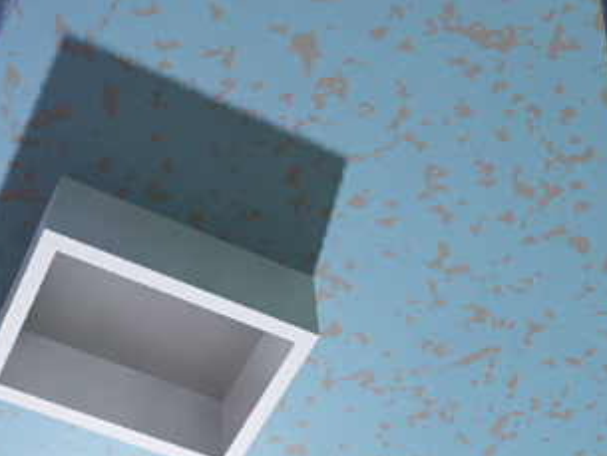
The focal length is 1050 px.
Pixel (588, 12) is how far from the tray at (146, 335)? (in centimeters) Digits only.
22.6
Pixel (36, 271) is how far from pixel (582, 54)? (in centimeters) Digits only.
22.4
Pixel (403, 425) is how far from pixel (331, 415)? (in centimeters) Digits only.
3.5
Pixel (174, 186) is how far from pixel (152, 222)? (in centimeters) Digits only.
1.7
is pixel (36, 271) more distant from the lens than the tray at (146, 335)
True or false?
false
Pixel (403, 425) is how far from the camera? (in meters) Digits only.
0.499
